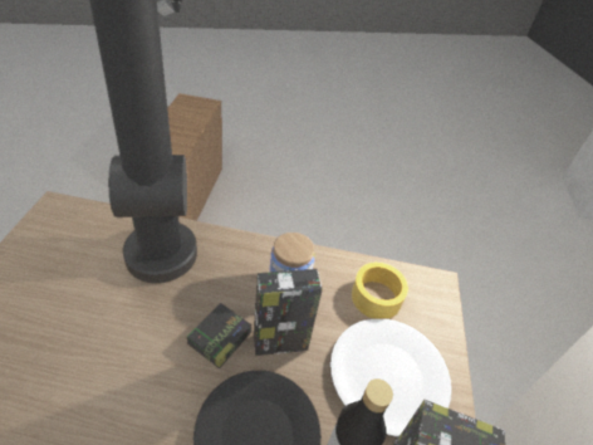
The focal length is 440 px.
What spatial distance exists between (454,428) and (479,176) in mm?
2278

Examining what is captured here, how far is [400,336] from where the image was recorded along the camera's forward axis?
31.52 inches

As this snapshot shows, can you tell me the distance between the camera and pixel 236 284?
0.853m

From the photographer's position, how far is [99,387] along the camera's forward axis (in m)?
0.694

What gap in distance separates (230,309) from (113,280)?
23.6 cm

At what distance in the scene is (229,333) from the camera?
75.0cm

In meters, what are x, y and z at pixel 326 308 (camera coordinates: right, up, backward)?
(0.054, -0.160, -0.838)

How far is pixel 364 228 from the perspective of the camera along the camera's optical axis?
7.148 ft

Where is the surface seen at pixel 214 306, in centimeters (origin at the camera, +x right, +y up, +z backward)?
(-15.1, -15.2, -81.6)

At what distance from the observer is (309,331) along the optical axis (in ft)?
2.389

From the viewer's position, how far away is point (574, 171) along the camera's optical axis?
2.513 m

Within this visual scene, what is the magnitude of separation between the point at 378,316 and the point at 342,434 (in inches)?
11.90

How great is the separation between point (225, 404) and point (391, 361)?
28.5 cm

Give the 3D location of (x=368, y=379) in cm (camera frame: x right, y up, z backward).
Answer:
(11.8, -25.6, -74.7)

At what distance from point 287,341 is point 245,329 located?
0.074 metres

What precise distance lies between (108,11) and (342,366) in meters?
0.621

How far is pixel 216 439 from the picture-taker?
656 mm

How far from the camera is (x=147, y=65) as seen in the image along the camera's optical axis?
571mm
